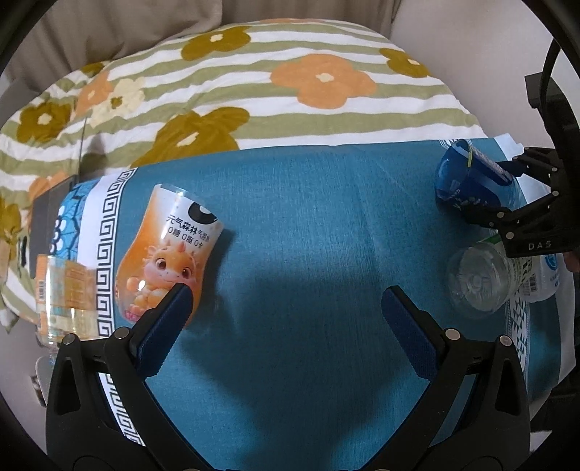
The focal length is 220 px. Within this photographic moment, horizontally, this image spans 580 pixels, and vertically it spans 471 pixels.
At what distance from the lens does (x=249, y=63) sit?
21.02 inches

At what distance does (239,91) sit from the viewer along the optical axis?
0.492 meters

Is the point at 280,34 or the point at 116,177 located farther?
the point at 280,34

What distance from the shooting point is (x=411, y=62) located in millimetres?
586

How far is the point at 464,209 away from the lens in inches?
6.20

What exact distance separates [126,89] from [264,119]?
583 mm

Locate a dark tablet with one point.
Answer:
(44,221)

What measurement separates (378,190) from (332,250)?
7.2cm

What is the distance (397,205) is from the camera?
0.183 metres

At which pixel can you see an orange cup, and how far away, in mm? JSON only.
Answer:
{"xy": [167, 254], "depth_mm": 110}

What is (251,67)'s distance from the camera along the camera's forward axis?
528mm

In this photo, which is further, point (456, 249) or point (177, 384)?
point (456, 249)

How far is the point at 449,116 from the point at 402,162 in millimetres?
464

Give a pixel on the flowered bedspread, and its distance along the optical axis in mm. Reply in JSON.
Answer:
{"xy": [290, 91], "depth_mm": 494}

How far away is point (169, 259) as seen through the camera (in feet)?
0.362

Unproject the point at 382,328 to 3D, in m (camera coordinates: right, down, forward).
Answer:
(0.071, 0.081, 0.145)

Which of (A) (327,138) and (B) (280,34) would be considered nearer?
(A) (327,138)

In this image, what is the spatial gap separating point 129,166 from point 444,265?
0.594 meters

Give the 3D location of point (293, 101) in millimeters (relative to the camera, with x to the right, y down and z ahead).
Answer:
(12, -289, 481)

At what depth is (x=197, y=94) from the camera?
495 millimetres

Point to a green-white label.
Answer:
(523, 267)
